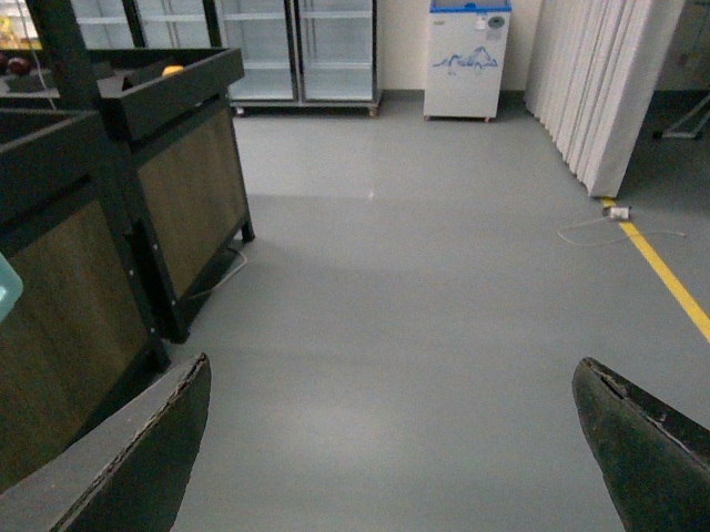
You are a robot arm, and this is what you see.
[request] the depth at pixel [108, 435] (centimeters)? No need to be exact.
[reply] Approx. 7 cm
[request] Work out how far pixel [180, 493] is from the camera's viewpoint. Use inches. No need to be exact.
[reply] Approx. 3 in
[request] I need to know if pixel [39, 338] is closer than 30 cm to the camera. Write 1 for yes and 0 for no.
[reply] 0
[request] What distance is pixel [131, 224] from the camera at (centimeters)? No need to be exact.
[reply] Approx. 111 cm
